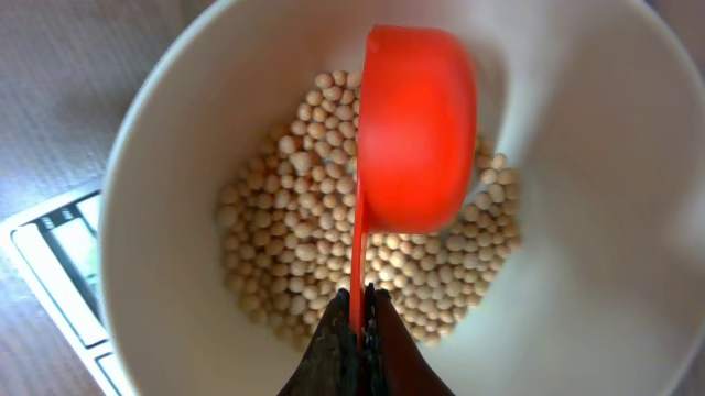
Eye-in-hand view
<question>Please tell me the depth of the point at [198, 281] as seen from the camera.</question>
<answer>About 143 millimeters.</answer>
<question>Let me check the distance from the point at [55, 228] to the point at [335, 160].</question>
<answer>132 millimeters</answer>
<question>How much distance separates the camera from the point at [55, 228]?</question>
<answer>162 millimeters from the camera.</answer>
